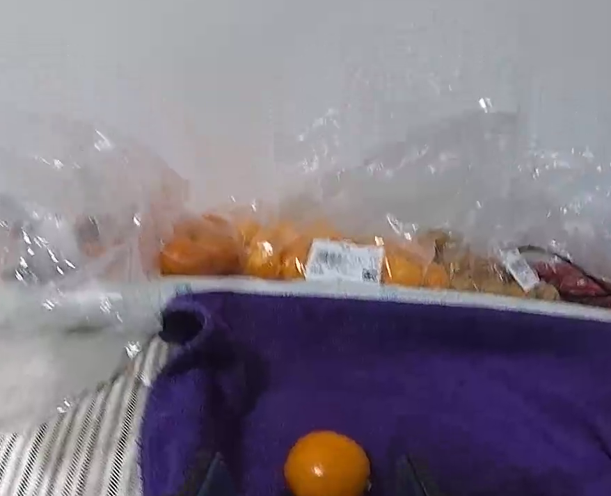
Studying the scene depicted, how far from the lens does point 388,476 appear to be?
0.557ft

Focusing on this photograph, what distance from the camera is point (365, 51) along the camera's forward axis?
14.72 inches

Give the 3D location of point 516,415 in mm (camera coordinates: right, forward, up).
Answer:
(124, 213, -92)

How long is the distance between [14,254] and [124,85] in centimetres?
21.8

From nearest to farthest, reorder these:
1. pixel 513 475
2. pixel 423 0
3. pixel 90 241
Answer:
pixel 513 475, pixel 90 241, pixel 423 0

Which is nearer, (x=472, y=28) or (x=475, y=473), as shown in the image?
(x=475, y=473)

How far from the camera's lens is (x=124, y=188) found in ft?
0.778

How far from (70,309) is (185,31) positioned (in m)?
0.267

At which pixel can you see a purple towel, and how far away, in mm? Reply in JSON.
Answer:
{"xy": [457, 383], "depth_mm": 236}

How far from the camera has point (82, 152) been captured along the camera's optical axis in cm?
19.0

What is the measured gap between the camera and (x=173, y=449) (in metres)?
0.139

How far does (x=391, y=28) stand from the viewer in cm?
36.9

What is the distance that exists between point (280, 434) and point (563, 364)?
0.692 ft

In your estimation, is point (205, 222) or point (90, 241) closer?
point (90, 241)

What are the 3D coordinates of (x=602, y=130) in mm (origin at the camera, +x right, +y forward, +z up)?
(361, 428, 172)

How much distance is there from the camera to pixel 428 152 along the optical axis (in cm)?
39.7

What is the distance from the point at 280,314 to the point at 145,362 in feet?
0.288

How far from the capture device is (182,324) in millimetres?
199
